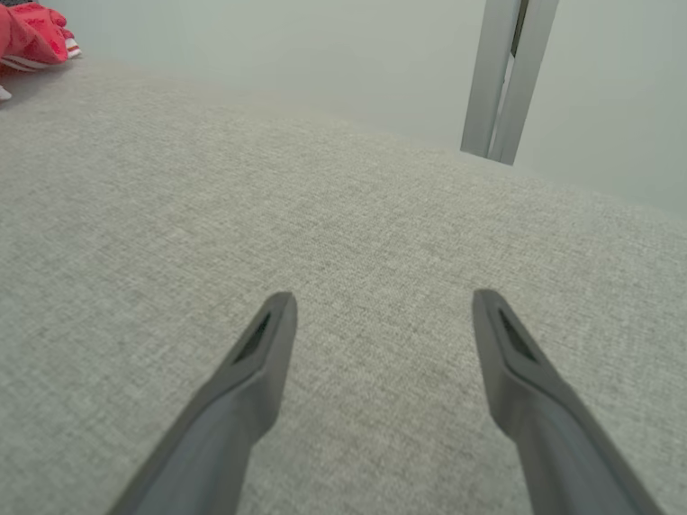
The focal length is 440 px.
Between point 81,272 and the metal post @ 525,55, the distance is 0.52 m.
The metal post @ 525,55 appears at a camera distance of 0.51 m.
Looking through the camera, point 325,438 is about 0.11 m away.
Of point 199,22 and point 58,112, the one farther from the camera is point 199,22.
Between point 81,272 and point 382,56, the greater distance from the camera belongs to point 382,56.
